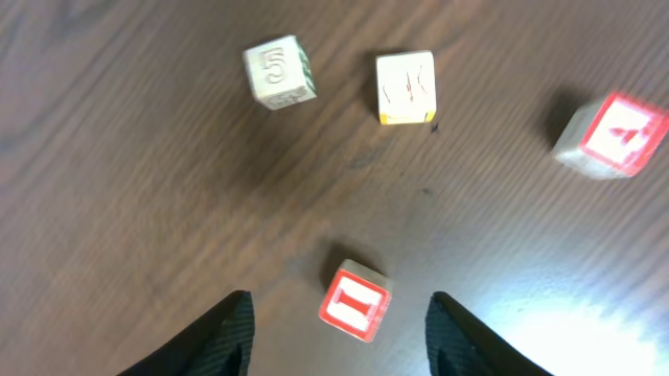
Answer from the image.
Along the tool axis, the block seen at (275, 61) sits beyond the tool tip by 13.1 centimetres.
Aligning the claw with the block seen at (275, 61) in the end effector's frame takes 3.4 centimetres left and 5.3 centimetres up.
